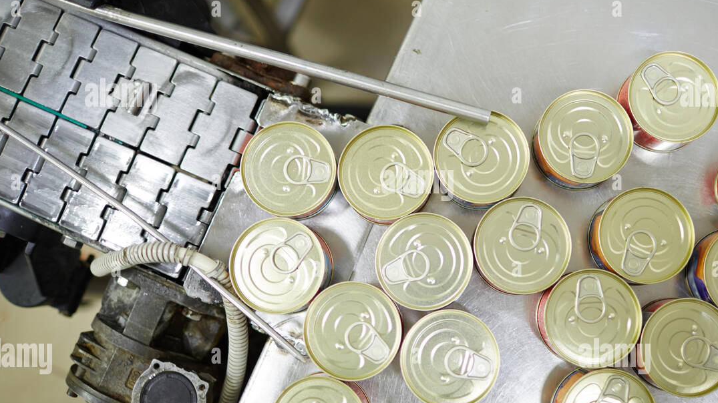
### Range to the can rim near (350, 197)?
Roughly 48 centimetres.

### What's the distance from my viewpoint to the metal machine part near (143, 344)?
Roughly 51 centimetres.

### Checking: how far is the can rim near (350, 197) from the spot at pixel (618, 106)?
Roughly 22 centimetres.

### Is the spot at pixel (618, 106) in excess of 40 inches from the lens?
No.

